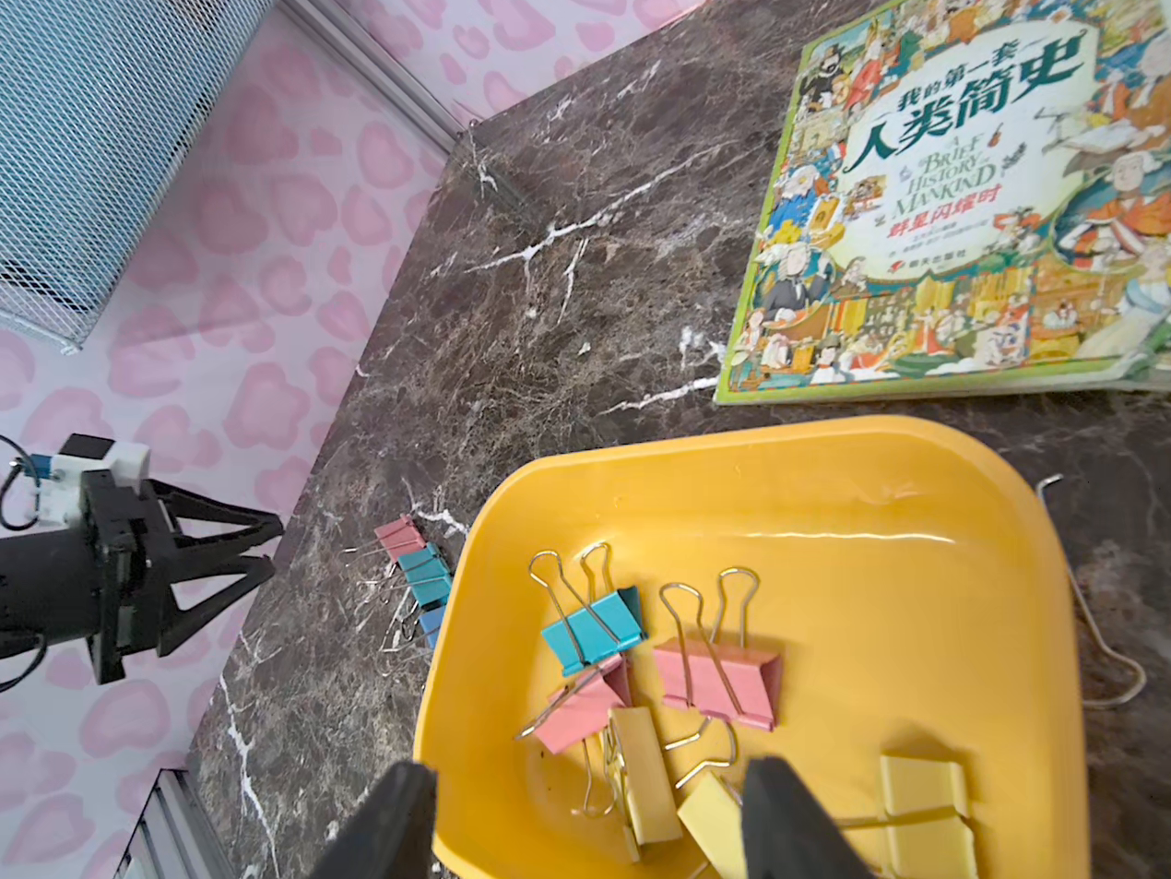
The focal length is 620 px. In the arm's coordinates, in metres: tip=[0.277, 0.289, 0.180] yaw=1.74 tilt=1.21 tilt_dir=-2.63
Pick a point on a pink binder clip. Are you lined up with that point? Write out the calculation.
Pink binder clip: pixel (723, 682)
Where the gripper would land if lowered straight down: (903, 856)
Gap right in the image ≈ -0.054 m
Gap up in the image ≈ 0.058 m
Image right, in the arm's axes = (cos(yaw), sin(yaw)) = (cos(1.74), sin(1.74)) = (-0.168, 0.986)
Image up, in the arm's axes = (-sin(yaw), cos(yaw)) = (-0.986, -0.168)
Move = gap right × image right + gap up × image up = -0.054 × (-0.168, 0.986) + 0.058 × (-0.986, -0.168) = (-0.048, -0.063) m
Goal = tip + move = (0.277, 0.289) + (-0.048, -0.063) = (0.229, 0.226) m
Length of the move = √((-0.048)² + (-0.063)²) = 0.079 m
Lined up (within 0.02 m)? 0.079 ≥ 0.02, so no
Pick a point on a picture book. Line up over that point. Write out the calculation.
Picture book: pixel (999, 220)
Where the gripper would land if lowered straight down: (903, 856)
Gap right in the image ≈ 0.094 m
Gap up in the image ≈ 0.204 m
Image right, in the arm's axes = (cos(yaw), sin(yaw)) = (cos(1.74), sin(1.74)) = (-0.168, 0.986)
Image up, in the arm's axes = (-sin(yaw), cos(yaw)) = (-0.986, -0.168)
Move = gap right × image right + gap up × image up = 0.094 × (-0.168, 0.986) + 0.204 × (-0.986, -0.168) = (-0.217, 0.058) m
Goal = tip + move = (0.277, 0.289) + (-0.217, 0.058) = (0.060, 0.347) m
Length of the move = √((-0.217)² + 0.058²) = 0.225 m
Lined up already (within 0.02 m)? 0.225 ≥ 0.02, so no
